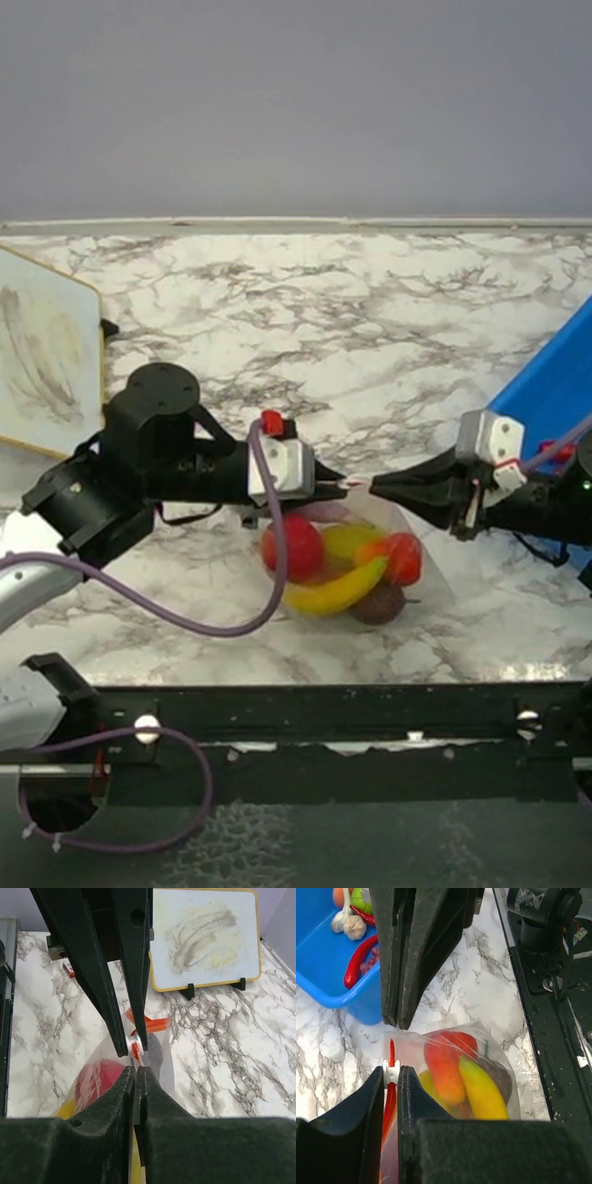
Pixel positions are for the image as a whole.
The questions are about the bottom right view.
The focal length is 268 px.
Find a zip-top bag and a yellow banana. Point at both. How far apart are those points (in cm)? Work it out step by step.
Zip-top bag: at (494, 1049), depth ≈ 39.0 cm
Yellow banana: at (478, 1088), depth ≈ 26.2 cm
Offset across the image ≈ 6.6 cm
Depth offset = 39.0 − 26.2 = 12.8 cm
Total distance = √(offset across the image² + depth offset²) = √(6.6² + 12.8²) = 14.4 cm
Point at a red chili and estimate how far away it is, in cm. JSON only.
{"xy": [358, 962], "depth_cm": 52.6}
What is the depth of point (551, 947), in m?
0.428
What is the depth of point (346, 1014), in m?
0.508
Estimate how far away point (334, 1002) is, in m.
0.357
